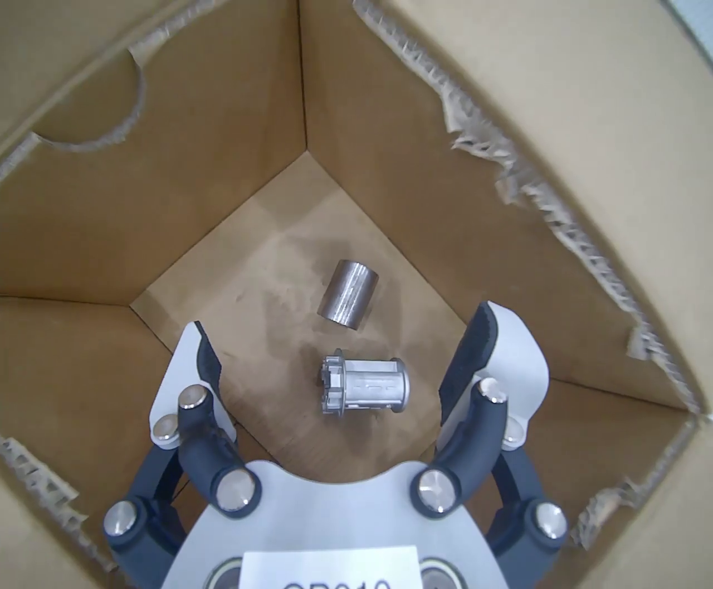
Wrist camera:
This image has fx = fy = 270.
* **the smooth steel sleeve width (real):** 0.037 m
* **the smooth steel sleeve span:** 0.052 m
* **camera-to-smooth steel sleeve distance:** 0.219 m
